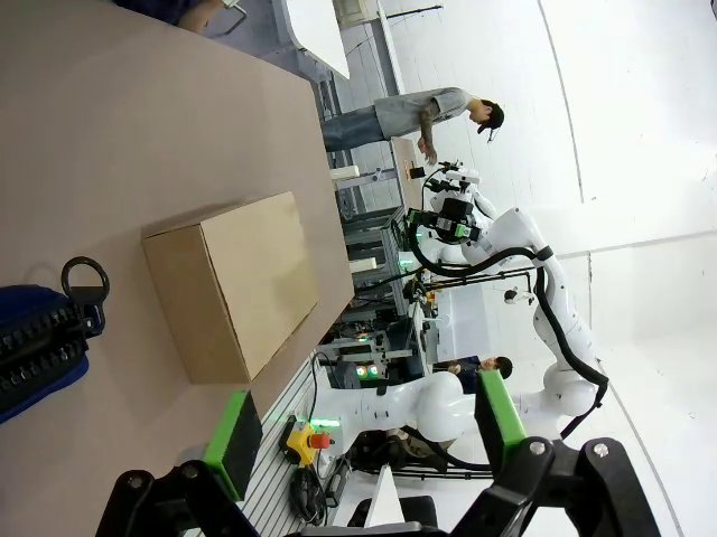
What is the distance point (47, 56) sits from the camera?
0.258 meters

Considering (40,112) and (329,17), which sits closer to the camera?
(40,112)

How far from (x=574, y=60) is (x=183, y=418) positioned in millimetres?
4206

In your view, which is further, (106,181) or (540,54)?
(540,54)

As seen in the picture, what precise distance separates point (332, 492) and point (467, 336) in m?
1.719

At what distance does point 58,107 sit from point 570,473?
440 millimetres

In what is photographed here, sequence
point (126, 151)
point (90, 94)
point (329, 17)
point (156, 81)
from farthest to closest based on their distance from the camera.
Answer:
point (329, 17) → point (156, 81) → point (126, 151) → point (90, 94)

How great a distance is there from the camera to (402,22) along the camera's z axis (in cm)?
351.1

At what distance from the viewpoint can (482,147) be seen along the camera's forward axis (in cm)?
366.8

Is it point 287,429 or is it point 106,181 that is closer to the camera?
point 106,181

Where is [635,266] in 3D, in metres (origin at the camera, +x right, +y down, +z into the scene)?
(2.827, -0.079, 3.484)

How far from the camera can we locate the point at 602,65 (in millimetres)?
3071

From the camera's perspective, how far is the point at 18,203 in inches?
9.56

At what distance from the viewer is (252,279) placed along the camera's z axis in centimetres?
45.6

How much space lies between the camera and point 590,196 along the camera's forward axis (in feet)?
11.377

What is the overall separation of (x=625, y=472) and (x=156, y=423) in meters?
0.419

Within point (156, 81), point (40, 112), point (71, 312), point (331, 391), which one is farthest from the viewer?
point (331, 391)

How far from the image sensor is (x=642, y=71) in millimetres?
2937

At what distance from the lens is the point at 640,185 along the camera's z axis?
10.721 feet

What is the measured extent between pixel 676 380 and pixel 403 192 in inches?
125.46

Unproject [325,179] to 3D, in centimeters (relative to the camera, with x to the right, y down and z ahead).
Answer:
(-8.6, -24.0, 100.3)

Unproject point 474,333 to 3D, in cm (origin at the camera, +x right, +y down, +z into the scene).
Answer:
(74.2, 38.4, 253.1)

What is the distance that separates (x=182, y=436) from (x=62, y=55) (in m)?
0.428
